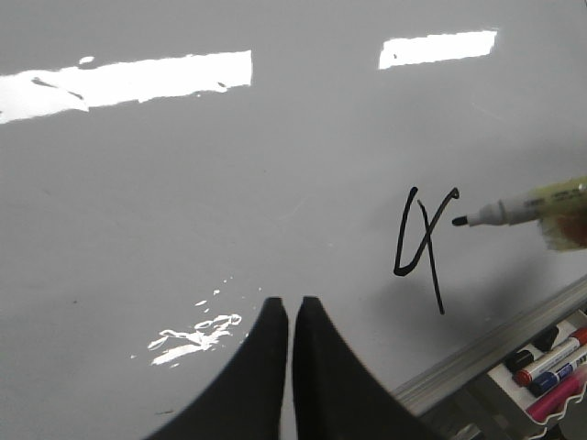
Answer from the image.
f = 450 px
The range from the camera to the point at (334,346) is 8.8 cm.
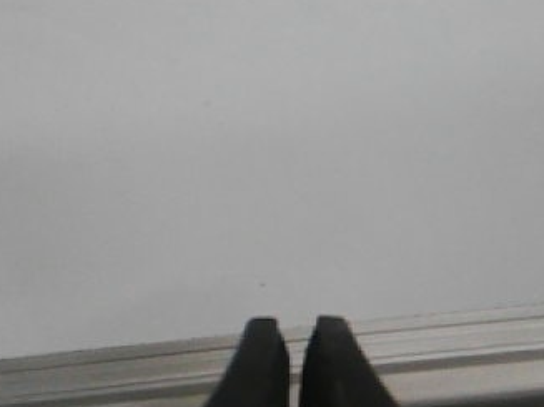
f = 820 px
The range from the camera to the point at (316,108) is 19.2 cm.
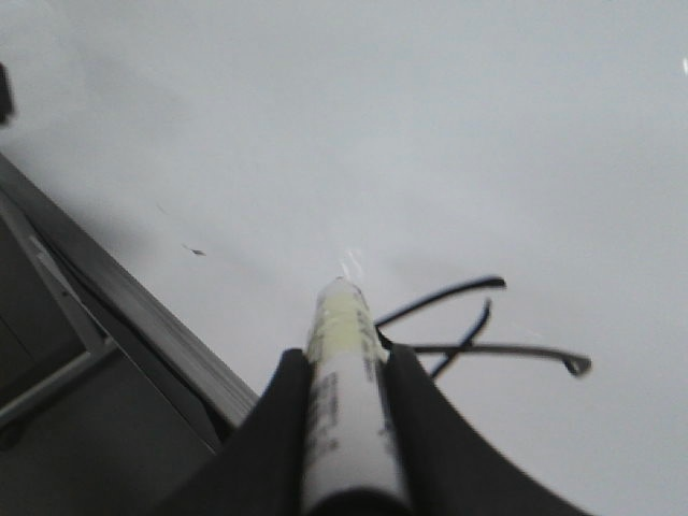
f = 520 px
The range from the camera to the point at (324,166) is 26.2 cm.
